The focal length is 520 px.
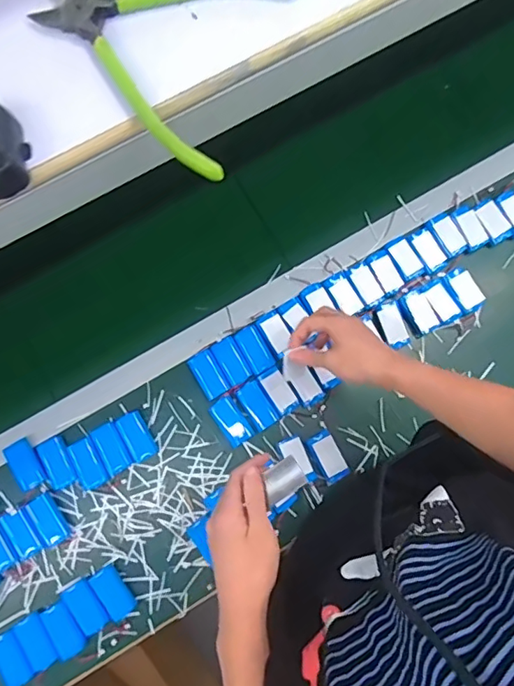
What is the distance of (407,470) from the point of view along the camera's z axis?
57.0cm

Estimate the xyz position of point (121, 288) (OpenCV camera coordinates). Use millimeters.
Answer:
(-231, -93, 895)

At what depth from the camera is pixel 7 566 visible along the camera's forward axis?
2.318 ft

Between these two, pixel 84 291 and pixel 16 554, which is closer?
pixel 16 554

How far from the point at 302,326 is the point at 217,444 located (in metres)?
0.227

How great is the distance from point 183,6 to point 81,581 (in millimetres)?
684

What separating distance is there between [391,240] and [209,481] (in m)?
0.434

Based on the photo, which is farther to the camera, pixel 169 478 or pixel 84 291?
pixel 84 291

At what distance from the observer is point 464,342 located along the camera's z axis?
0.771m

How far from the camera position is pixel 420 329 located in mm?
761

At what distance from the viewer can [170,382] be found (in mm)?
755

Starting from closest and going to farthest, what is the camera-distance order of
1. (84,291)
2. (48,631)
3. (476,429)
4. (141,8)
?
(141,8) < (476,429) < (48,631) < (84,291)

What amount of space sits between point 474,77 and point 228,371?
779 millimetres

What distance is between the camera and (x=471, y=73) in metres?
1.015

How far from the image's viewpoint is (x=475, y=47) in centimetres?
98.7

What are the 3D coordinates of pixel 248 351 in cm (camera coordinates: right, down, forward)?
(-1.2, 1.2, 75.4)

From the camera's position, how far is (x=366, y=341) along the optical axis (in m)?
0.588

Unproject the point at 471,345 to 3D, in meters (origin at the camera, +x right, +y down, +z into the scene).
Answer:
(0.316, 0.004, 0.771)

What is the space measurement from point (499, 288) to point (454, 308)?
0.082 metres

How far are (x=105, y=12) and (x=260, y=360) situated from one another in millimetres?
508

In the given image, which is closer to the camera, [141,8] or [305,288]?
[141,8]

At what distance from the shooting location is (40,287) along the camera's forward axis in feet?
2.783

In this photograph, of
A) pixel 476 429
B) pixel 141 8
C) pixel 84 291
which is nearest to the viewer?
pixel 141 8
